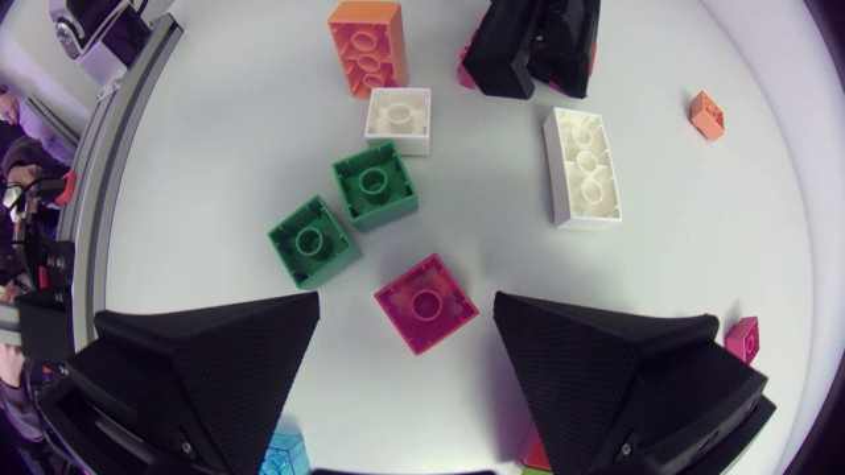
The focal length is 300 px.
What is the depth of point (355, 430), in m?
0.124
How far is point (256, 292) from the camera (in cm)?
14.5
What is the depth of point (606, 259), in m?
0.140
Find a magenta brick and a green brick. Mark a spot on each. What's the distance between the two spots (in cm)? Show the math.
Magenta brick: pixel (424, 301), depth ~ 12.3 cm
Green brick: pixel (330, 246), depth ~ 13.8 cm
Gap in the image plane ~ 4.9 cm
Depth gap = 13.8 - 12.3 = 1.5 cm
Total distance = sqrt(gap in the image plane**2 + depth gap**2) = sqrt(4.9**2 + 1.5**2) = 5.1 cm
